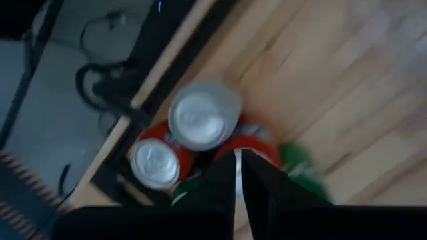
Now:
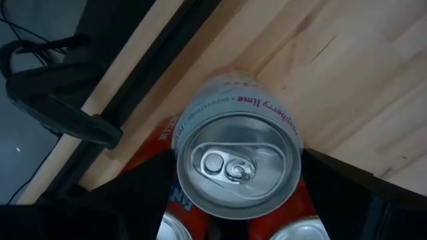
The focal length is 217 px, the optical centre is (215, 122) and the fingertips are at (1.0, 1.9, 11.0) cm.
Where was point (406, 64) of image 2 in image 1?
[345, 70]
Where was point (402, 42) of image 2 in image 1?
[340, 54]
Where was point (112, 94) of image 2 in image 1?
[148, 95]
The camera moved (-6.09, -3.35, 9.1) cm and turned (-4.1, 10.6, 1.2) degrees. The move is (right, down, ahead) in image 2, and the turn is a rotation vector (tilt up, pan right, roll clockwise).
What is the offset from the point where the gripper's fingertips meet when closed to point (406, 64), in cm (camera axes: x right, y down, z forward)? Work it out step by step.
Same point in image 1: (345, 70)
Lens distortion: small
Without the rotation = (345, 70) rotated by (4.1, -10.6, -1.2) degrees = (296, 56)
Parallax in x = 296 - 406 = -110 px
Pixels from centre = 296 - 215 = 81 px
Depth = (focal length * move right - pixels from centre * move ahead) / parallax = (217 * (-6.09) - 81 * 9.1) / (-110) = (-1321.53 - 737.1) / (-110) = -2058.63 / (-110) = 18.7 cm
Right of the camera ≈ 16.8 cm
Down from the camera ≈ -5.1 cm
Offset = (right, down, depth) - fingertips = (16.8, -5.1, 18.7) - (1.0, 1.9, 11.0) = (15.8, -7.0, 7.7) cm
Between the fingers? no
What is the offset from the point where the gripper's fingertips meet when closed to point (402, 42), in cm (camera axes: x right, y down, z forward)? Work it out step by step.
Same point in image 1: (340, 54)
Lens distortion: small
Without the rotation = (340, 54) rotated by (4.1, -10.6, -1.2) degrees = (292, 41)
Parallax in x = 292 - 402 = -110 px
Pixels from centre = 292 - 215 = 77 px
Depth = (focal length * move right - pixels from centre * move ahead) / parallax = (217 * (-6.09) - 77 * 9.1) / (-110) = (-1321.53 - 700.7) / (-110) = -2022.23 / (-110) = 18.4 cm
Right of the camera ≈ 16.1 cm
Down from the camera ≈ -6.9 cm
Offset = (right, down, depth) - fingertips = (16.1, -6.9, 18.4) - (1.0, 1.9, 11.0) = (15.1, -8.8, 7.4) cm
Between the fingers? no
